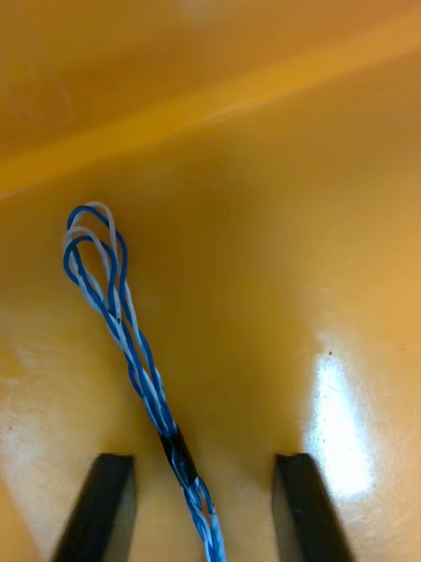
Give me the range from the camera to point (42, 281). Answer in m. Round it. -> 0.09 m
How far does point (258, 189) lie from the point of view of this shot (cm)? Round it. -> 9 cm
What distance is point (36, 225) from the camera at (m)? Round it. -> 0.09 m
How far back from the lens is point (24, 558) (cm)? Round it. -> 10 cm
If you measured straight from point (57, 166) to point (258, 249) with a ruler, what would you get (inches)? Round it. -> 2 in
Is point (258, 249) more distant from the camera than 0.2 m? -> nope
